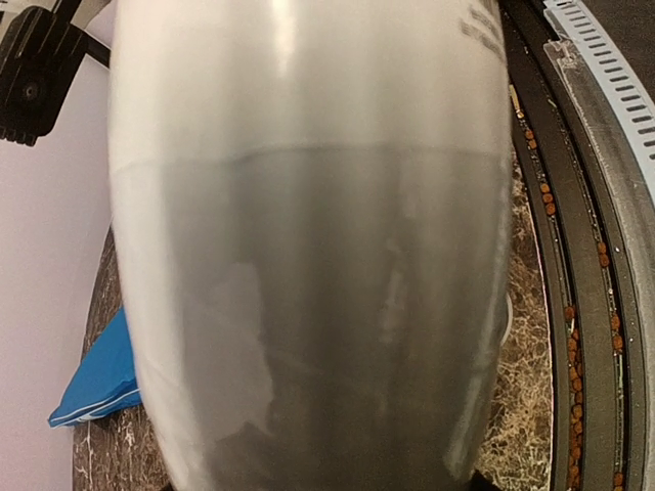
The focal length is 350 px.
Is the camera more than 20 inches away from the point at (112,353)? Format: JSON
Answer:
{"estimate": false}
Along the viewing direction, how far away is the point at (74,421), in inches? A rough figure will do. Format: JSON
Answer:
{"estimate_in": 15}
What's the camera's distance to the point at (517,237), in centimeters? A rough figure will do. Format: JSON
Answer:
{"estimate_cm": 21}
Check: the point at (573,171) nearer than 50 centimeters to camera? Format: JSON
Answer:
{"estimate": true}
